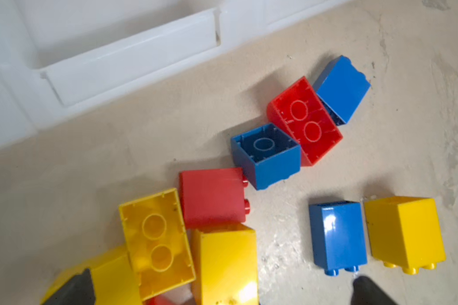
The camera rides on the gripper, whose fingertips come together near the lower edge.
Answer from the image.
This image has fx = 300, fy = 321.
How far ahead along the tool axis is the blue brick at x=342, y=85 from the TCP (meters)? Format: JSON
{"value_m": 0.144}

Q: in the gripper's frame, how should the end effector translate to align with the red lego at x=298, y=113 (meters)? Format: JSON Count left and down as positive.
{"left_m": -0.054, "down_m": -0.002}

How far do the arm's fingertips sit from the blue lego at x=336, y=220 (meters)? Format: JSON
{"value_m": 0.132}

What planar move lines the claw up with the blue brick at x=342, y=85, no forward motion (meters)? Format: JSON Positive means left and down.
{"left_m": -0.090, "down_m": -0.013}

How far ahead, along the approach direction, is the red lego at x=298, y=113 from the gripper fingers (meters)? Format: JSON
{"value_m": 0.124}

